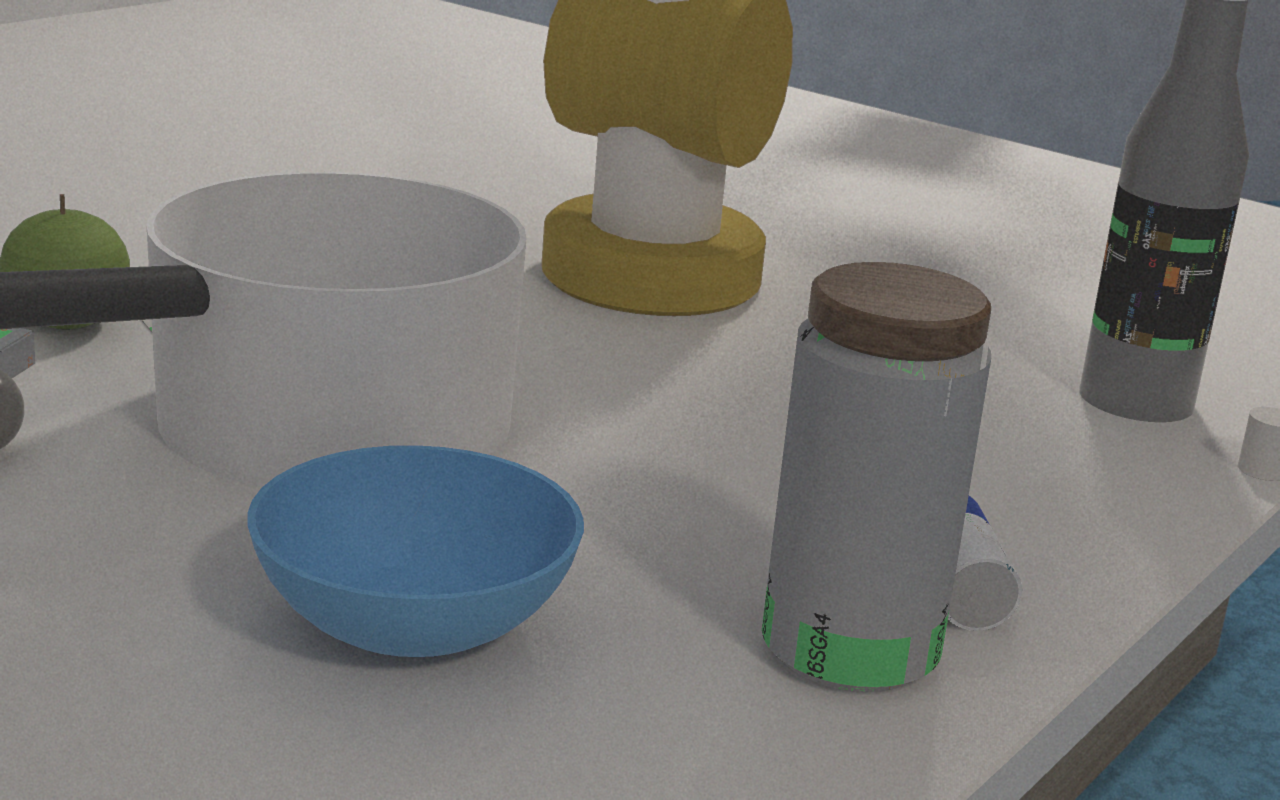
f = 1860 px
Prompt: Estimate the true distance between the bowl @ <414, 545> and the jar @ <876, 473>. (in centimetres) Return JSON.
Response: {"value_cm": 20.2}

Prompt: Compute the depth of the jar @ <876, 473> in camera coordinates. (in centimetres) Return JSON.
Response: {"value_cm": 65.2}

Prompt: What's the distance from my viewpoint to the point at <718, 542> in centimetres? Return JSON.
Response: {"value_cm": 79.5}

